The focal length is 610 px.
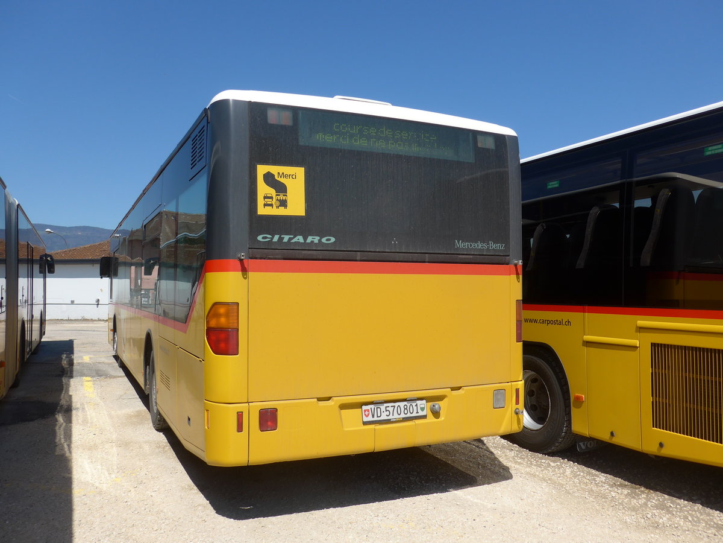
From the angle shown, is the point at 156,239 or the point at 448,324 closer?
the point at 448,324

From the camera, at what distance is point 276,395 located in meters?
4.24

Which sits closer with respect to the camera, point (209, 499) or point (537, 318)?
point (209, 499)

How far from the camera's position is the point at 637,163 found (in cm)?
514

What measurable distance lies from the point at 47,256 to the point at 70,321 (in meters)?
21.7

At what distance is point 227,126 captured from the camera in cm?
414

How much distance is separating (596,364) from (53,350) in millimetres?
15326

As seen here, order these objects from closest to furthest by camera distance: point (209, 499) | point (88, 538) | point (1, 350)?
point (88, 538), point (209, 499), point (1, 350)

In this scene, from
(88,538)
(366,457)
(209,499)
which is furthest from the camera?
(366,457)

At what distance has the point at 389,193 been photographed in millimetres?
4625

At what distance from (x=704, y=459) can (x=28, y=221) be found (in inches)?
463

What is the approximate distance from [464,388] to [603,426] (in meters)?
1.44

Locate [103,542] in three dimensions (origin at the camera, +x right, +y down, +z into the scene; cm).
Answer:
(-168, 176, 396)

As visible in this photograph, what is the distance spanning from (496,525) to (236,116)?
335 cm

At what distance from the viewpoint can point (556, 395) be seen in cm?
591

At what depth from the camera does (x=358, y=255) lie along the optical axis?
4.50 metres

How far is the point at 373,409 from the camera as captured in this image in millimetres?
4547

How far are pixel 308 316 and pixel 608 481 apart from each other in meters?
3.12

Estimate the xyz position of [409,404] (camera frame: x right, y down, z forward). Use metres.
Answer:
(0.37, 1.02, 4.66)

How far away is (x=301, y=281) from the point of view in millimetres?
4324

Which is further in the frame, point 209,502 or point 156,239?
point 156,239

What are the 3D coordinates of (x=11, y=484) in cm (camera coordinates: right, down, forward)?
(-297, 180, 517)

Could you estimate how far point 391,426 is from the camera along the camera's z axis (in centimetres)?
457
